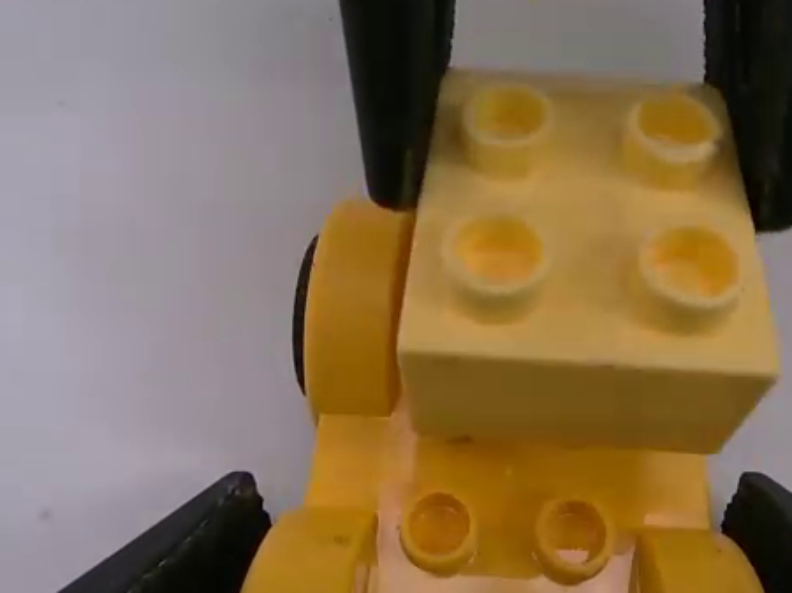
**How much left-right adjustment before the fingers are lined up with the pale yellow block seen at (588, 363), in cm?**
0.9 to the right

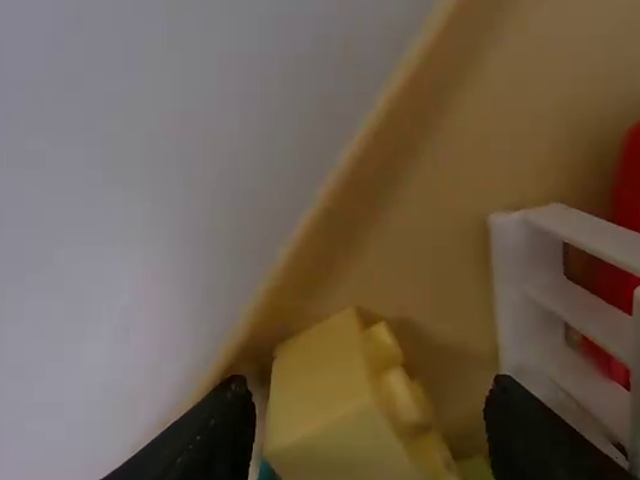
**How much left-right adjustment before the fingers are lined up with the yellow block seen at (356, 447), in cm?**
0.2 to the left

